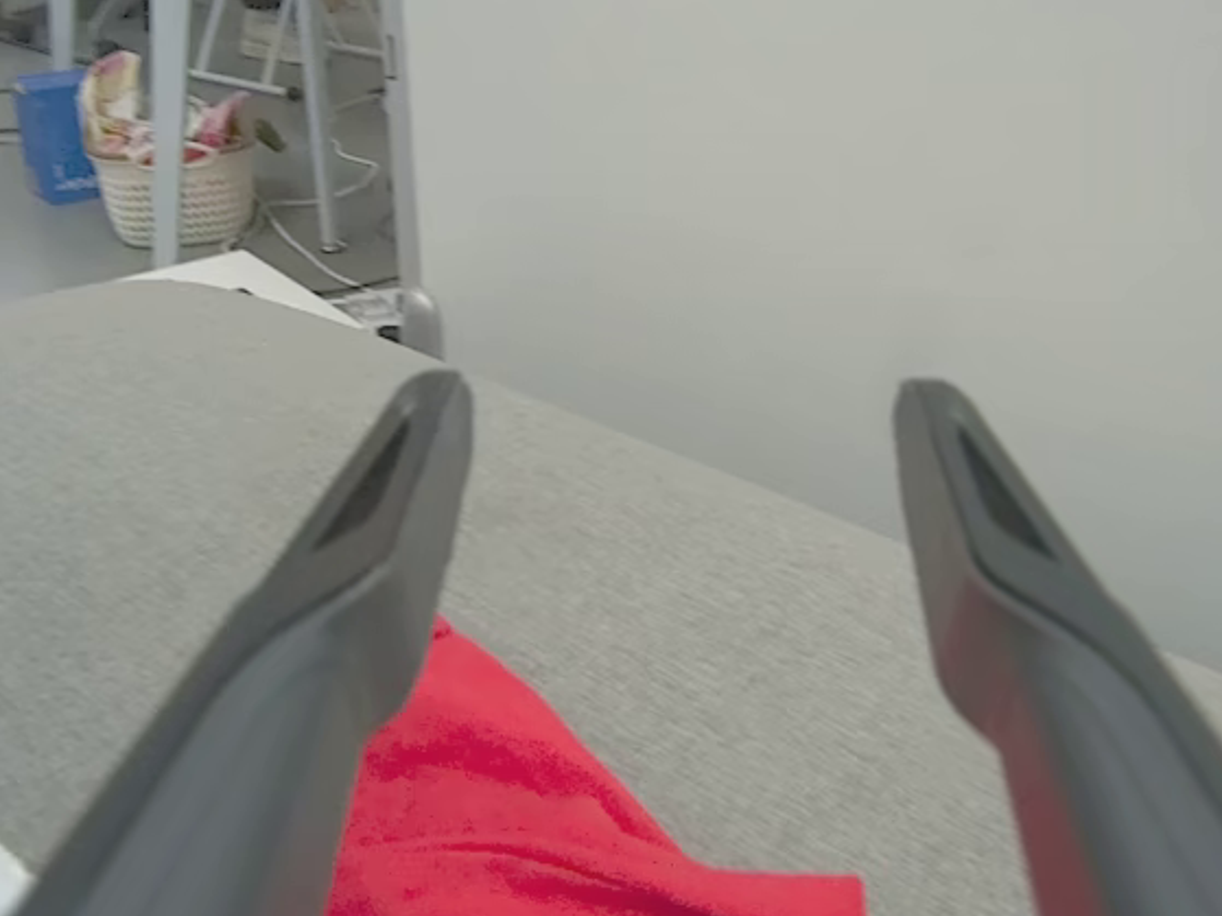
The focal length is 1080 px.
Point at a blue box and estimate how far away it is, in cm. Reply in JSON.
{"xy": [49, 127], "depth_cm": 173.7}
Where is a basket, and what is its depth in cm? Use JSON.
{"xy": [224, 175], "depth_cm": 159.1}
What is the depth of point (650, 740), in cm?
32.3
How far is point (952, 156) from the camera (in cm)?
57.3
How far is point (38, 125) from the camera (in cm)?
173.3
